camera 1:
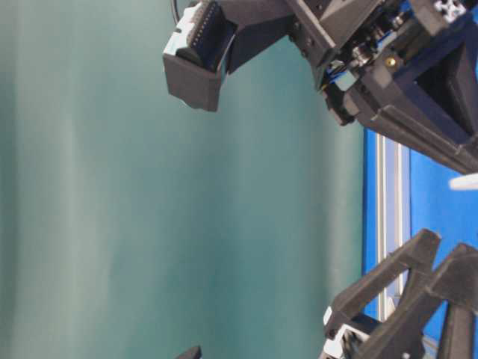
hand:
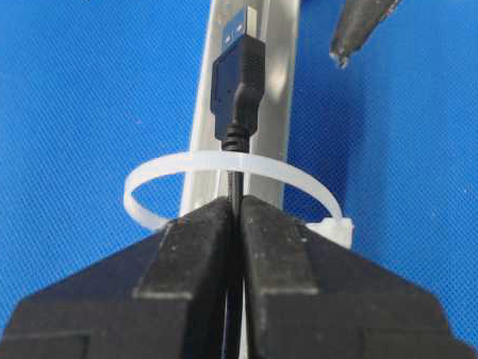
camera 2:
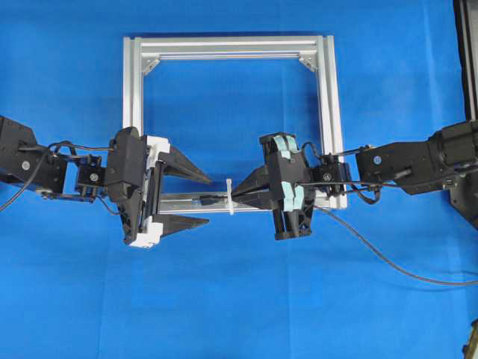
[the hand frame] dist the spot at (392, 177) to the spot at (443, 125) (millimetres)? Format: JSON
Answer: {"value_mm": 29}
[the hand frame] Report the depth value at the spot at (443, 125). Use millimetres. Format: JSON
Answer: {"value_mm": 248}
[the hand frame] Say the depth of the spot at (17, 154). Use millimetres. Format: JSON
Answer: {"value_mm": 237}
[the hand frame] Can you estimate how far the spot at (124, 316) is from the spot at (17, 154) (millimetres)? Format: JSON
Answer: {"value_mm": 160}
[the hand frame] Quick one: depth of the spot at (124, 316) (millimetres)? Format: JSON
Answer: {"value_mm": 91}
